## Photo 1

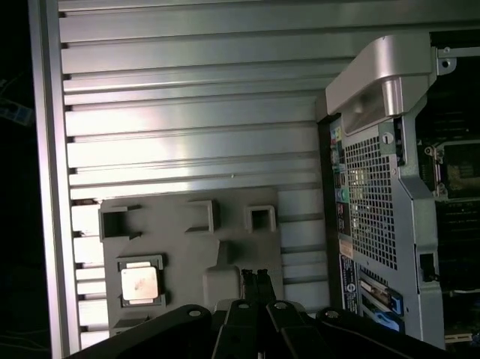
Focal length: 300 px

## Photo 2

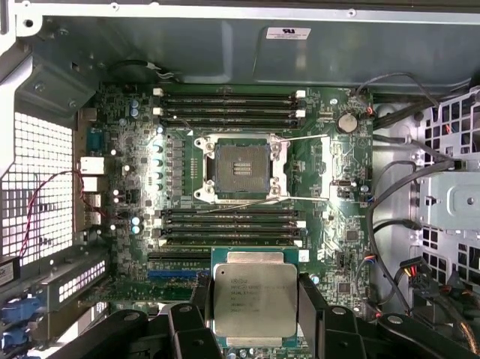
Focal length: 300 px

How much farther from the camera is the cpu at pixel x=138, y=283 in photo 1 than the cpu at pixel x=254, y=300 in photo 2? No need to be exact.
8 inches
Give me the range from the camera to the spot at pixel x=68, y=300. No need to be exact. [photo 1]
15 inches
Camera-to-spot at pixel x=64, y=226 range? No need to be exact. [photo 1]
15 inches
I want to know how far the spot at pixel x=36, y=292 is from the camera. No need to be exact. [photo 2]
8 inches
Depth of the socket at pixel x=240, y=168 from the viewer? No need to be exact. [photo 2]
13 inches
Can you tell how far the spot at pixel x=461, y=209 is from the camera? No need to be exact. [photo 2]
10 inches
